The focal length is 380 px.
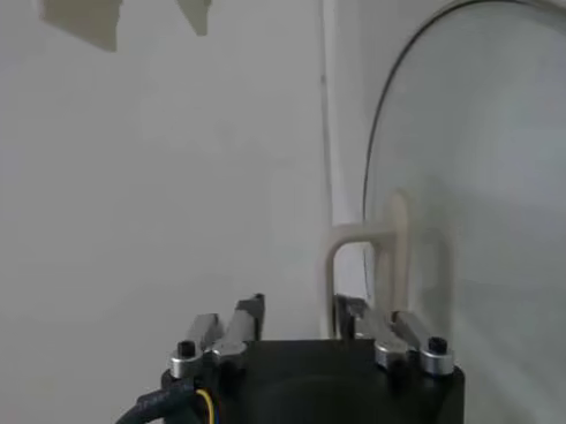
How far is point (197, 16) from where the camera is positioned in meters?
0.213

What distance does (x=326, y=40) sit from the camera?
476 mm

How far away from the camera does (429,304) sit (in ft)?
0.839

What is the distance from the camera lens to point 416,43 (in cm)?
21.9

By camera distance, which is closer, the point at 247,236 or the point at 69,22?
the point at 69,22

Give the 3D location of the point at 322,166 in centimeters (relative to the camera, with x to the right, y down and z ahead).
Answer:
(5.4, -6.3, 52.8)

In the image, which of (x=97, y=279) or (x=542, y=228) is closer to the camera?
(x=542, y=228)

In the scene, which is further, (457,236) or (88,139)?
(88,139)

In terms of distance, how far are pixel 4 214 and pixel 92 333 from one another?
0.203 m

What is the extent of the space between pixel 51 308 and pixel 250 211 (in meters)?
0.315

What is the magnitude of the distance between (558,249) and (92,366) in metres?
0.600

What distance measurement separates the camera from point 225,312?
0.552 metres

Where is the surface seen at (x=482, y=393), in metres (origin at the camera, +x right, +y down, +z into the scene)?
(0.096, 0.087, 0.181)

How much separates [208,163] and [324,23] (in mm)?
229

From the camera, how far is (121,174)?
1.655 ft

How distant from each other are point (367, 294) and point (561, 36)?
0.299 metres

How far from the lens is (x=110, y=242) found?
1.702 ft

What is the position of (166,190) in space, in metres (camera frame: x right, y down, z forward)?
(-0.158, -0.029, 0.514)

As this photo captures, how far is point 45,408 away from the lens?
0.551 meters

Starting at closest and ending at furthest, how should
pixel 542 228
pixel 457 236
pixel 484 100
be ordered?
pixel 542 228, pixel 484 100, pixel 457 236

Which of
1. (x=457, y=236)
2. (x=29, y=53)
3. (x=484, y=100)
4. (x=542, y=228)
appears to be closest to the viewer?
(x=542, y=228)

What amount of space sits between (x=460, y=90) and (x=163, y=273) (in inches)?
18.03

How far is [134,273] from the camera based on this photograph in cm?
52.9
